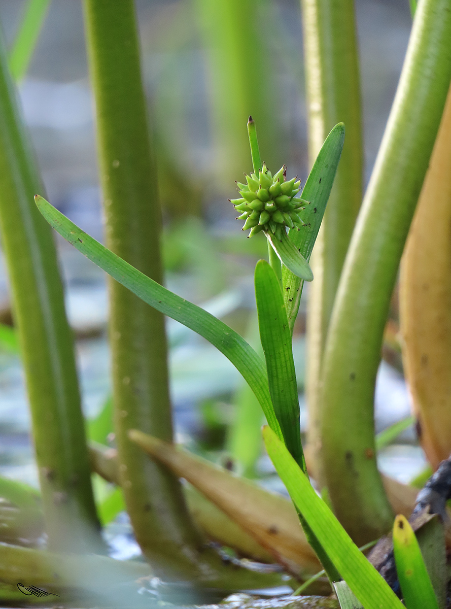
- Camera distance of the green leaf sheath at (282, 377) in centimeters? Just the number.
= 13.9
- Longest side of the green leaf sheath at (282, 377) — how long in centimeters? Just the number.
= 4.7
